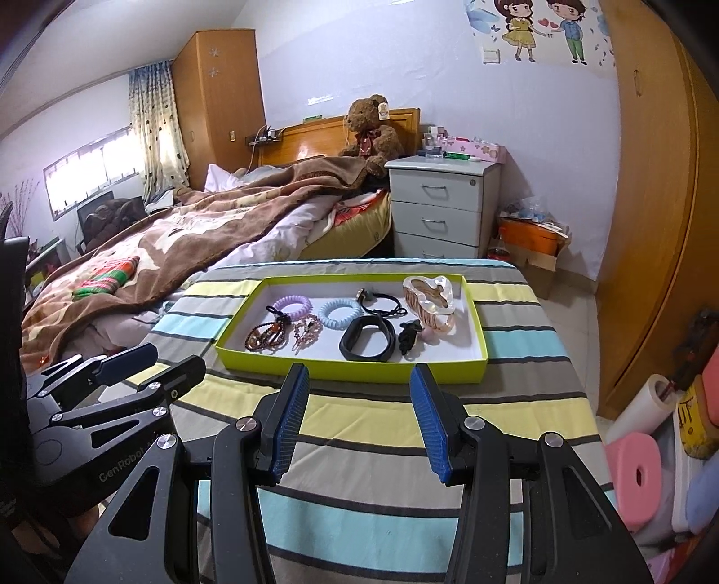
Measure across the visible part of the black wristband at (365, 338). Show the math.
Actual size: about 5.6 cm
Endpoints: (341, 338), (395, 338)
Size in pixels = 395 - 341 = 54 px
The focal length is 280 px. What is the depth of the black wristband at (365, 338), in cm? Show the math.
Depth = focal length * actual size / size in pixels = 280 * 5.6 / 54 = 29.0 cm
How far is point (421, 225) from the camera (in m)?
1.078
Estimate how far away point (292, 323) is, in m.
0.339
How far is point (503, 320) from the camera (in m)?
0.305
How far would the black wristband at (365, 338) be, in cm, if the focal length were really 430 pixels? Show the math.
Depth = focal length * actual size / size in pixels = 430 * 5.6 / 54 = 44.6 cm
